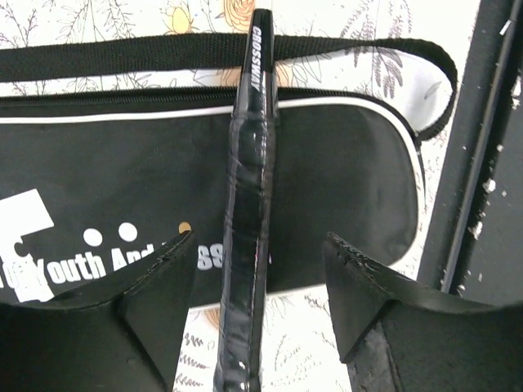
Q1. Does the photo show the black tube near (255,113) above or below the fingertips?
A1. above

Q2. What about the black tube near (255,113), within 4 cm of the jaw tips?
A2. nope

